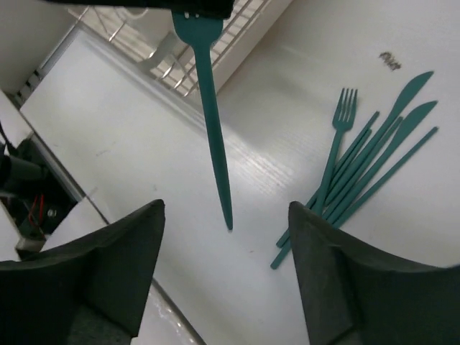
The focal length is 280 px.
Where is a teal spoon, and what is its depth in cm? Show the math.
Position in the image: (415, 84)
Endpoints: (326, 197), (424, 73)
Apparent span = √((424 − 326)² + (197 − 73)²) = 158 px
Real span ≈ 17.6 cm
Depth = focal length × real span ÷ apparent span = 280 × 17.6 ÷ 158 = 31.2 cm
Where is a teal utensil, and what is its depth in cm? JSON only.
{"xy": [198, 31], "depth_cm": 12.6}
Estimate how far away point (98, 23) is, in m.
0.50
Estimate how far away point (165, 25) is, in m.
0.25
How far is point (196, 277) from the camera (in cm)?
33.7
